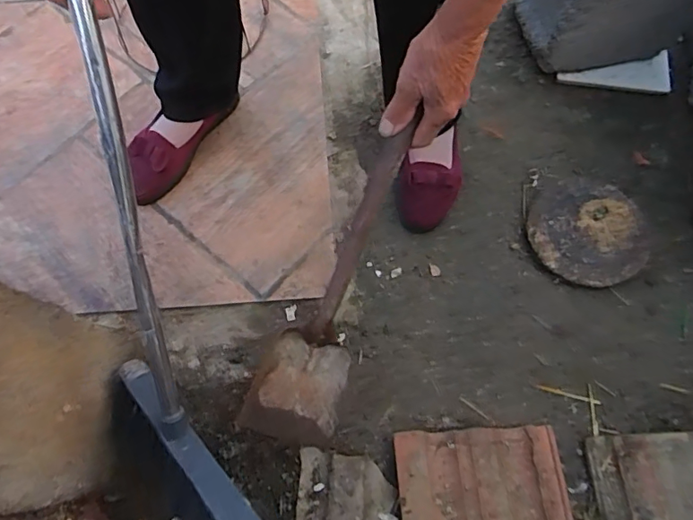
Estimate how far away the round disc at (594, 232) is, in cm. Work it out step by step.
Endpoints: (523, 230), (649, 230)
Physical size: about 19.2 cm
Size in the image = 649 - 523 = 126 px
Focal length: about 510 px
Distance from the camera = focal length * physical size / size in the image = 510 * 19.2 / 126 = 77.7 cm
